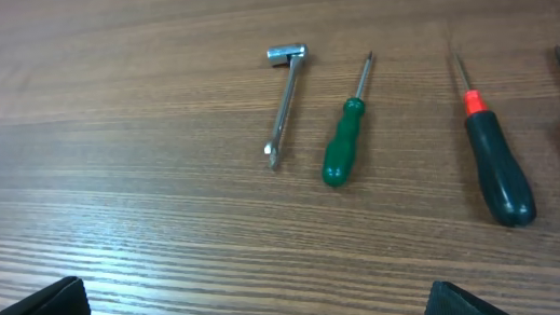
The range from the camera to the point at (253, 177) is 25cm.
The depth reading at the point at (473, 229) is 20cm.
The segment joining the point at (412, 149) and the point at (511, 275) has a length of 9cm.
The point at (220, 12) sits 39cm from the camera.
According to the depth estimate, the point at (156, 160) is 28cm from the camera.
